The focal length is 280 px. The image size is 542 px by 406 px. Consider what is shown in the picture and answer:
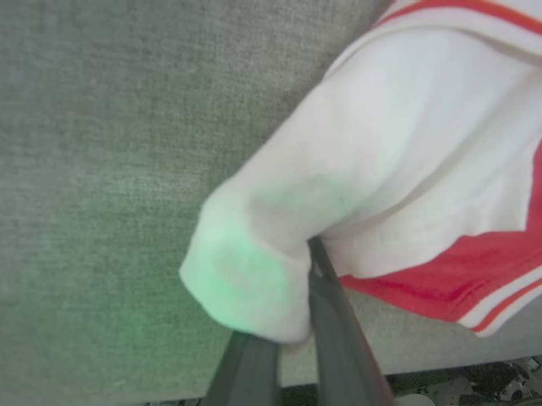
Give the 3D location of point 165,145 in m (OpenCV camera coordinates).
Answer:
(-0.029, -0.016, 0.078)

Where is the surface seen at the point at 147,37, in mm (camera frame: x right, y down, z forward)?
(-31, -42, 70)

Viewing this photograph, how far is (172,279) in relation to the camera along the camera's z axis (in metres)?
0.090

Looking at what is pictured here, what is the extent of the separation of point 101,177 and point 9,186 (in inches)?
0.93

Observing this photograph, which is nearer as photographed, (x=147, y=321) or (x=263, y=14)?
(x=263, y=14)

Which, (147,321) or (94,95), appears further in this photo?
(147,321)

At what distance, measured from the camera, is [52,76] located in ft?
0.231

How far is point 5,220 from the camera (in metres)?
0.078

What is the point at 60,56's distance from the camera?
0.228ft

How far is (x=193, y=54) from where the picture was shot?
7.2 centimetres

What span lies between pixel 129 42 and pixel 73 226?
5.2cm

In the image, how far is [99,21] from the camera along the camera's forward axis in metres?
0.068

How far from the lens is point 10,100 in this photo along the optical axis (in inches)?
2.80

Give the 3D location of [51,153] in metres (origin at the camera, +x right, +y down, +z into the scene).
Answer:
(-0.057, -0.013, 0.075)

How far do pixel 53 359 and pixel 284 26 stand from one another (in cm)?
12.4

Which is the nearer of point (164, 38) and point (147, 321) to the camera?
point (164, 38)

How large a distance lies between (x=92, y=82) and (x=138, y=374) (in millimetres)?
94

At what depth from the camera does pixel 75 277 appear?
0.280 feet

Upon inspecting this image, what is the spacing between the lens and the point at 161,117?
76mm

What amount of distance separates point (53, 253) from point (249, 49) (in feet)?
0.260
